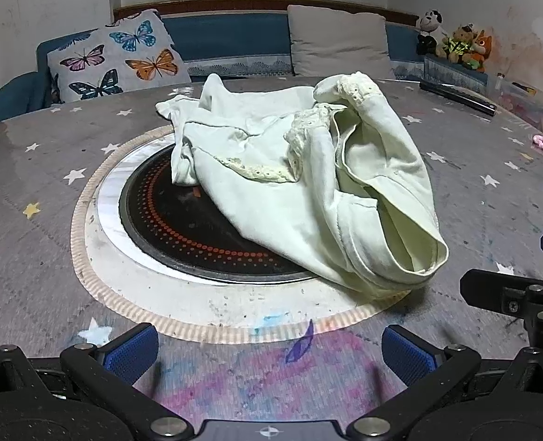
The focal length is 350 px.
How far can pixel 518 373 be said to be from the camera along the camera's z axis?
0.065m

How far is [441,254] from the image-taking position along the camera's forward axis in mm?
185

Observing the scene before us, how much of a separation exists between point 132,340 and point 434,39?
94.35 inches

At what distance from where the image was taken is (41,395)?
58 mm

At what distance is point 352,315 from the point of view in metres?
0.193

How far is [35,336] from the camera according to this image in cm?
17.0

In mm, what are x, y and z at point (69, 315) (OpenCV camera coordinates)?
(-126, 58, 185)

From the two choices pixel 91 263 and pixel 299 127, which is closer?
pixel 91 263

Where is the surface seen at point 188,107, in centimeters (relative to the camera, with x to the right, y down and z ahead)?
(-10.8, -14.8, 43.0)

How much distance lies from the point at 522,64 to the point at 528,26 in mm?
232

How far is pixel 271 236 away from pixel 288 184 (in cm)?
7.0

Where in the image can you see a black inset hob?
[194,232]

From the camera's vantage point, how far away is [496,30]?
4.944ft

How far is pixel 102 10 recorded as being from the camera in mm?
1535

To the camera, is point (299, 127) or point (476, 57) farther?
point (476, 57)

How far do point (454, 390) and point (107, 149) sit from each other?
39.4cm

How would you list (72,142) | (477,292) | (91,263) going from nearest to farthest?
(477,292) → (91,263) → (72,142)

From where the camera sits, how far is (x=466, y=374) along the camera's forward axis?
0.240ft

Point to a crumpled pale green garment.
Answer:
(311,176)
